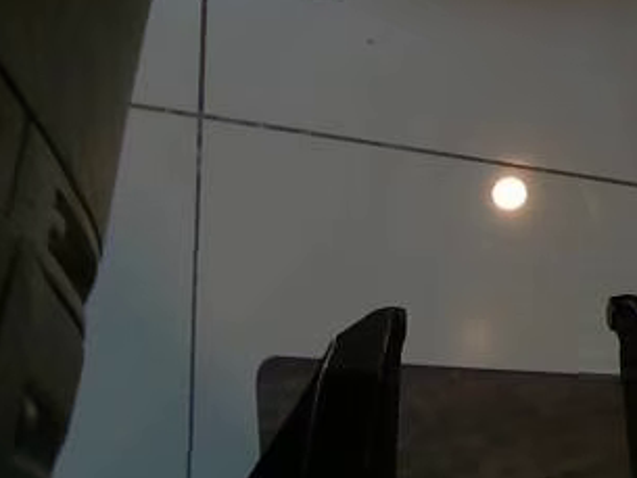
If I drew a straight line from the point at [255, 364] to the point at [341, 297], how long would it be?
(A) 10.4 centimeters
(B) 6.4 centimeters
A
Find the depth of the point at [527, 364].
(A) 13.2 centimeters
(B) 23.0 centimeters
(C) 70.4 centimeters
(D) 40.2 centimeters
C
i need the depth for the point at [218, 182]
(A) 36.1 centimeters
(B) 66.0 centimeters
B
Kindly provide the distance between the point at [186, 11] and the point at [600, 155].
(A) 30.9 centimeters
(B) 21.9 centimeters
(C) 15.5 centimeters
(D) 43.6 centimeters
A
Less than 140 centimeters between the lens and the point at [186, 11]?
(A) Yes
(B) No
A
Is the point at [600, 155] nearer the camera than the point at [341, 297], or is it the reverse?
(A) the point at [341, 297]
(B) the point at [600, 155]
B
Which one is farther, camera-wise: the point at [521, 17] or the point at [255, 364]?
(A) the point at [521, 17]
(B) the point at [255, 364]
B
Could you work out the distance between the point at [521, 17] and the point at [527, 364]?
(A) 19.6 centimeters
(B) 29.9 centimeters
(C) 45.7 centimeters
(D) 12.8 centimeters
B
